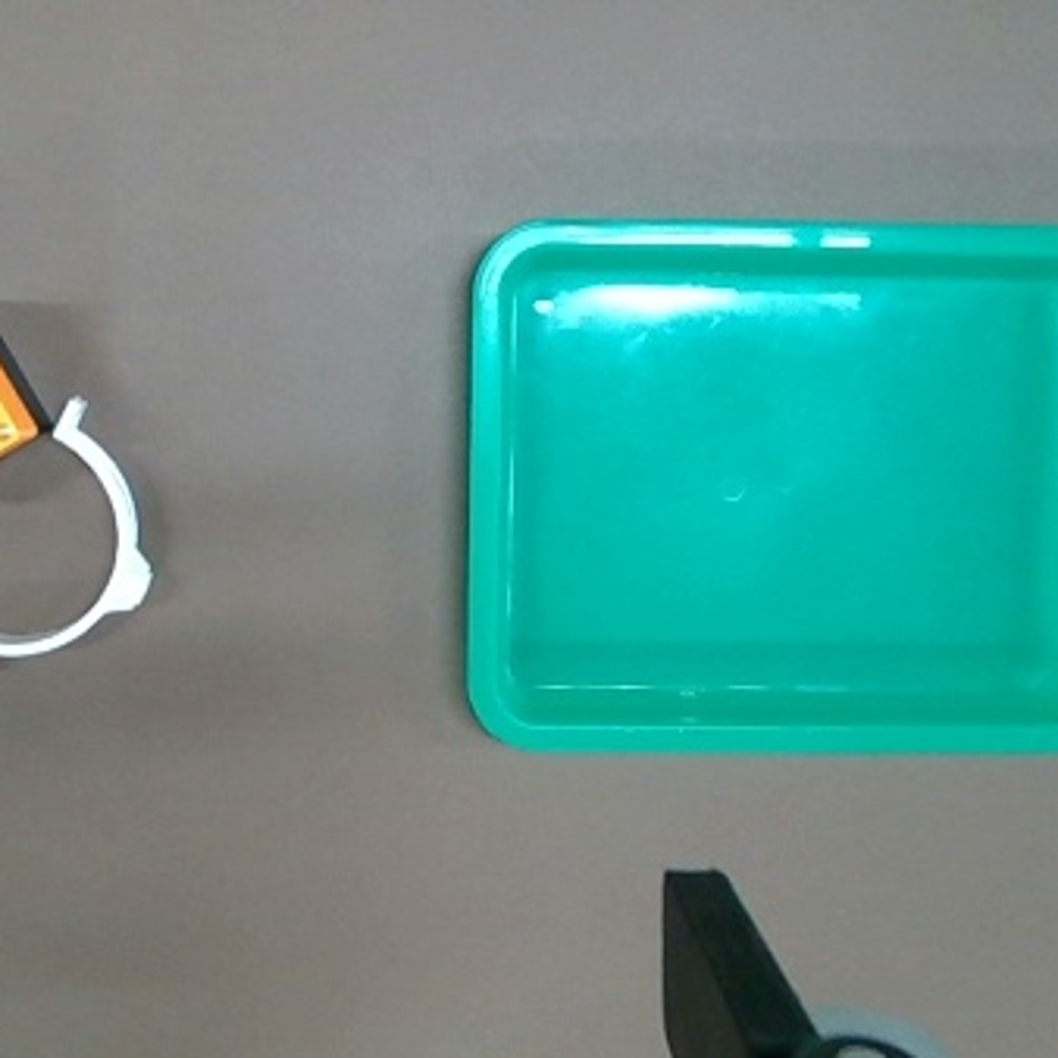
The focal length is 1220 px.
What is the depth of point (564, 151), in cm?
60.7
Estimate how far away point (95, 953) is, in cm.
64.3
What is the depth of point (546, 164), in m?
0.607
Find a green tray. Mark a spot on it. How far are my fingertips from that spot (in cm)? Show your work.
Where the fingertips would meet: at (306, 896), depth ~ 16.4 cm
Green tray: at (806, 474), depth ~ 62.1 cm
Forward = object depth - fingertip depth = 62.1 - 16.4 = 45.7 cm
Right of the fingertips ~ 22.6 cm
Down from the fingertips ~ -5.0 cm
Distance = sqrt(forward**2 + right**2 + down**2) = sqrt(45.7**2 + 22.6**2 + (-5.0)**2) = 51.2 cm
